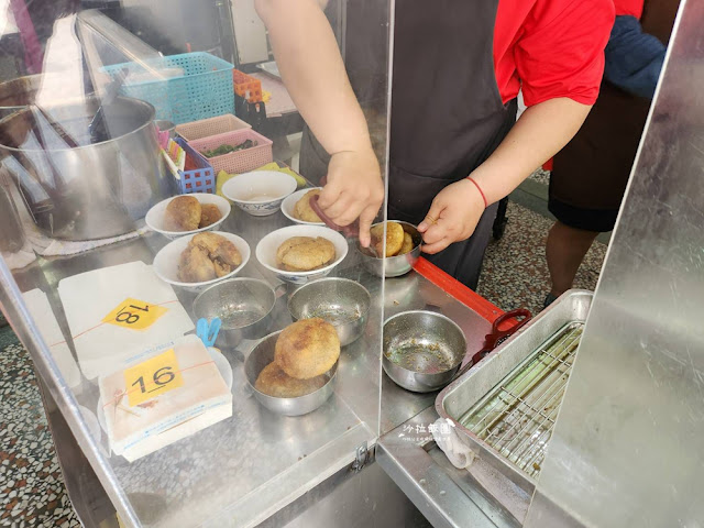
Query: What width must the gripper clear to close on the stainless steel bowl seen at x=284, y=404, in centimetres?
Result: That'd be about 10.5cm.
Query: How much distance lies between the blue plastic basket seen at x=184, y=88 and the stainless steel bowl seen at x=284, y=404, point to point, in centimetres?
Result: They're about 68.8cm apart.
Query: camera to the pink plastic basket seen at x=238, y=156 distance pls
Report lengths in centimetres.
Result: About 116.9cm from the camera.
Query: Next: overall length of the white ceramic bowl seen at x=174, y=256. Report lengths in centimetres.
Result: Around 14.0cm, longest side.
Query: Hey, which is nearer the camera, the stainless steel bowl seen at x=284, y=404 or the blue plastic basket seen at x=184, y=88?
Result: The stainless steel bowl sits closer.
